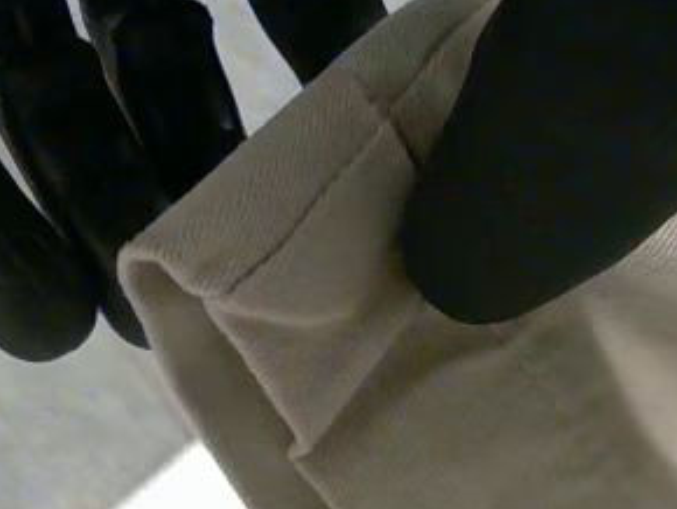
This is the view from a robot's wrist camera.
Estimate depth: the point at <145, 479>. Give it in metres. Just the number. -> 0.664
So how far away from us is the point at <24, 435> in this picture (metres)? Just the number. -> 0.613
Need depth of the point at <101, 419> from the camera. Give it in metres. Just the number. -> 0.644
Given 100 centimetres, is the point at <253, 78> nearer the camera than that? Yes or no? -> Yes.
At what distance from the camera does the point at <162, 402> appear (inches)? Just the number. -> 26.4
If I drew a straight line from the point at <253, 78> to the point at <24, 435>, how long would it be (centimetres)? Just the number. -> 31.5
